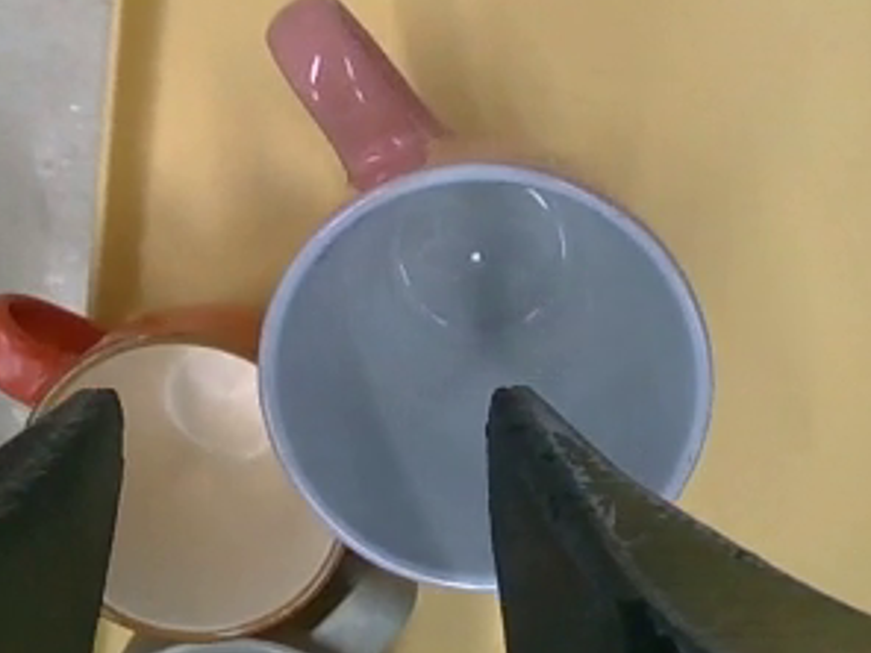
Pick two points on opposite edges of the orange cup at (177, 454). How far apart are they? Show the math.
Physical size ≈ 6.6 cm
Opposite edges: (109, 329), (270, 624)
Size in pixels = √((270 - 109)² + (624 - 329)²) = 336 px
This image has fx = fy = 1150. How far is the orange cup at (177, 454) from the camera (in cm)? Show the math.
Depth = focal length · physical size / size in pixels = 1150 · 6.6 / 336 = 22.6 cm
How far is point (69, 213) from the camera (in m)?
0.268
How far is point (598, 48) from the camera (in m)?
0.246
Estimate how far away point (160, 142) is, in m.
0.259
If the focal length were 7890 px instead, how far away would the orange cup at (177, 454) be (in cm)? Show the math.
Depth = focal length · physical size / size in pixels = 7890 · 6.6 / 336 = 155.0 cm
